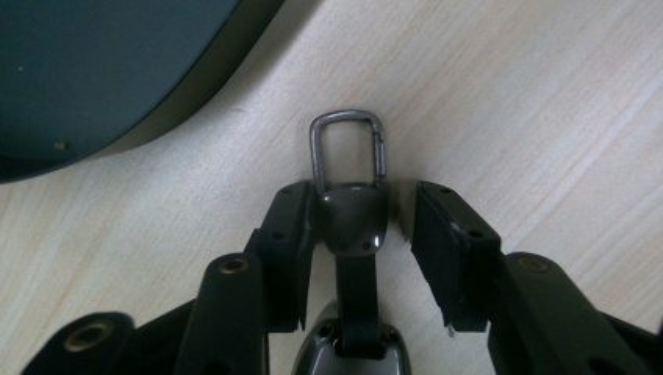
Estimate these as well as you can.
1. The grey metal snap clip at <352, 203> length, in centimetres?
Approx. 4.1cm
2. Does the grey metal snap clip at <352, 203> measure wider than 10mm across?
Yes
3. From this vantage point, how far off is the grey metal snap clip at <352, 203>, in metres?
Approx. 0.087m
